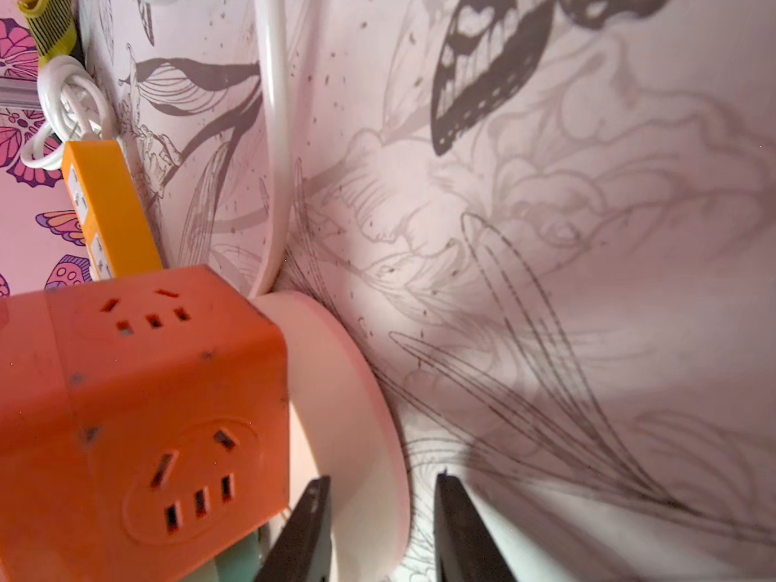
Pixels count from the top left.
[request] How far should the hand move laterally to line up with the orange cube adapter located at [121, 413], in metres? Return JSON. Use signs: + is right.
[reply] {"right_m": -0.052}
